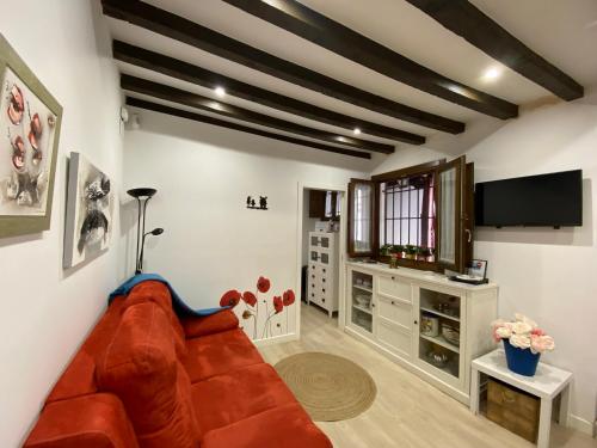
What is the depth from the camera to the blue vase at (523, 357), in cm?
194.2
